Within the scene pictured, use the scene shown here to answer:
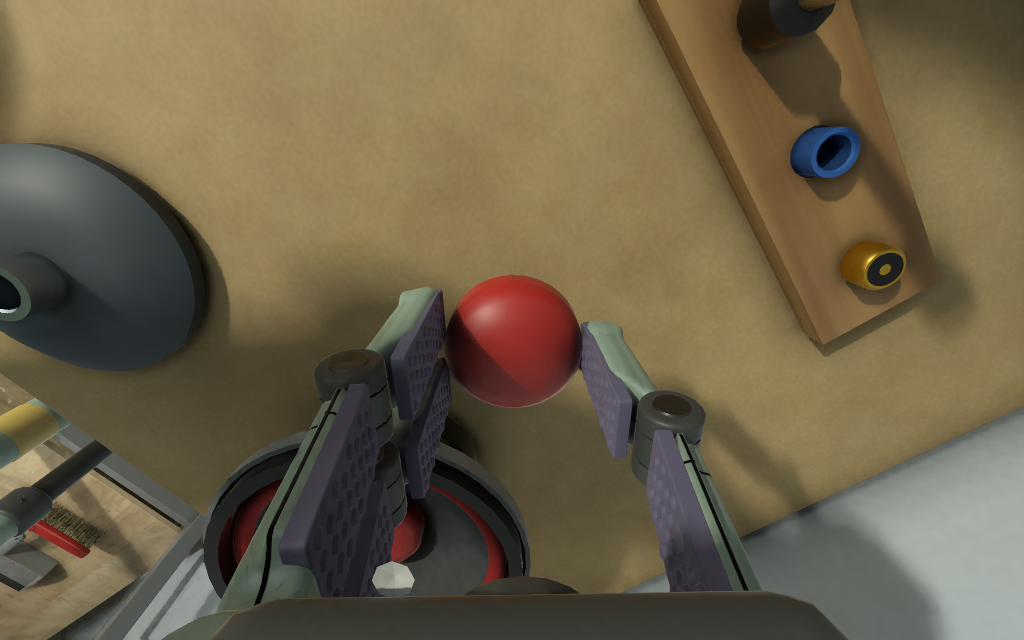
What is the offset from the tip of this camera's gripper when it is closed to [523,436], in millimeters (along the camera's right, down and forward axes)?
(8, 68, 170)

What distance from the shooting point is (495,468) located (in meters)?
0.31

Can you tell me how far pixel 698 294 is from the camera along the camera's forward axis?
26.0 cm

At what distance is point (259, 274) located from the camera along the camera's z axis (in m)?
0.25

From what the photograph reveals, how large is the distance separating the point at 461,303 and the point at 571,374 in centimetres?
4.5

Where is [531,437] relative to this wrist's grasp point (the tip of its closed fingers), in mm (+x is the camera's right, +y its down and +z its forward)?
(13, 69, 170)

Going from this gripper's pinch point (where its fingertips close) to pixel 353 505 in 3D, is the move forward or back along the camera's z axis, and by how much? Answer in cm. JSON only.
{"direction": "back", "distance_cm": 6.2}

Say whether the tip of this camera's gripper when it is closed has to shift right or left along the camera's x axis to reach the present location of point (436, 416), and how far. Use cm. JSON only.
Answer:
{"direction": "left", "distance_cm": 2.4}

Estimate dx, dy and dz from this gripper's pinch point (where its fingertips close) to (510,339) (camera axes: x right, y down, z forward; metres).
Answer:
(-0.001, -0.010, 0.000)

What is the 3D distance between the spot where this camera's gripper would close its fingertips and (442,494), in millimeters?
119

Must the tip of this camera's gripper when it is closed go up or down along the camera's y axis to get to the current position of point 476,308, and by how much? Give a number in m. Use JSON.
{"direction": "up", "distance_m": 0.020}

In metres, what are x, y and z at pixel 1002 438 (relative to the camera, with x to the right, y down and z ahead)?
(0.349, 0.084, 0.297)

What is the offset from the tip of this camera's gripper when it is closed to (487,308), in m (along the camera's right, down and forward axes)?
(-0.008, -0.020, 0.001)

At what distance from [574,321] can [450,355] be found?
4.3 centimetres

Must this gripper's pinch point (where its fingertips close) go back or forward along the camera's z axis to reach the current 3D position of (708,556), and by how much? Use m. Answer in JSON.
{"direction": "back", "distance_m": 0.069}

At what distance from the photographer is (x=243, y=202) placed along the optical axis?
0.23 meters

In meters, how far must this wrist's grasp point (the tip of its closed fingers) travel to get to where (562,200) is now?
0.14

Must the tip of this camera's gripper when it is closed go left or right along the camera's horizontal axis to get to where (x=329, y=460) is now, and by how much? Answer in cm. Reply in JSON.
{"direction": "left", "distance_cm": 2.9}

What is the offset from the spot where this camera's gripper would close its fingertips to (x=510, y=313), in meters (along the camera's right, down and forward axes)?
(-0.001, -0.018, 0.000)

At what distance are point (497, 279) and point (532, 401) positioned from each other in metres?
0.04
